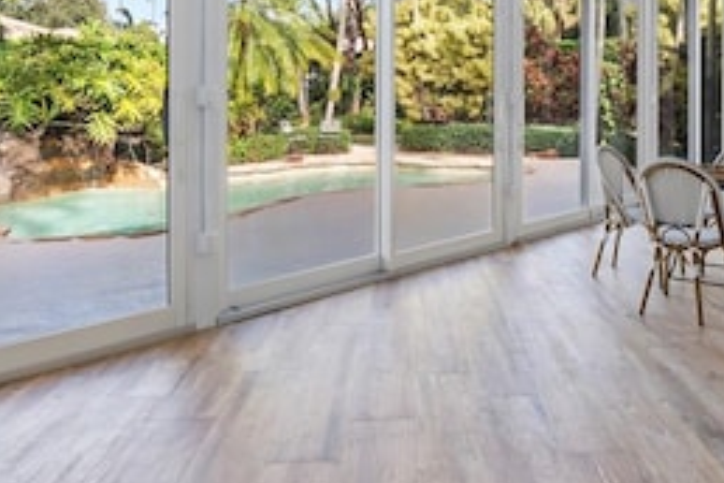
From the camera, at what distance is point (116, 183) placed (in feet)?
12.9

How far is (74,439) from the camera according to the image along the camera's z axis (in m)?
2.94

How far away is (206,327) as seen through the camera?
4.20 meters

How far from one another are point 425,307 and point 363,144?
117cm

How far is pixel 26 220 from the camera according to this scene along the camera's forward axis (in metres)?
3.69

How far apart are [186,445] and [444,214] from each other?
3199 millimetres

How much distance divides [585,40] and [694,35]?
2555mm

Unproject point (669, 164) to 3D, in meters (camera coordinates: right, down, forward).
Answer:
(1.66, -0.41, 4.02)

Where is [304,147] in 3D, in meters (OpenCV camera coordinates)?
(-0.31, -0.57, 4.70)

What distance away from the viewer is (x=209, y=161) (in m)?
4.06

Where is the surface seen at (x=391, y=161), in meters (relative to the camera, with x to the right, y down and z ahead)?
(0.21, -0.54, 5.12)

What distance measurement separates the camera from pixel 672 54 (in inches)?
315

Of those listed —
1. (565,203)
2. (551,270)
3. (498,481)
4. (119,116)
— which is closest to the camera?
(498,481)

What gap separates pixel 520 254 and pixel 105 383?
3.27m

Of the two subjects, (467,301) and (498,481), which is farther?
(467,301)

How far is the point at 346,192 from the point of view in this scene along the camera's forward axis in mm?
4977

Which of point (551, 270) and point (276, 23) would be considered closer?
point (276, 23)

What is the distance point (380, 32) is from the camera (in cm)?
490

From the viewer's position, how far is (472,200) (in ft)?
19.4

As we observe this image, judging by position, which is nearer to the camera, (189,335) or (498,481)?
(498,481)

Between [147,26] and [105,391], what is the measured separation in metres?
1.66

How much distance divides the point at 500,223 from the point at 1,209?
141 inches

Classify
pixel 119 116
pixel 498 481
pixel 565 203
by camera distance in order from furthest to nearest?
pixel 565 203
pixel 119 116
pixel 498 481
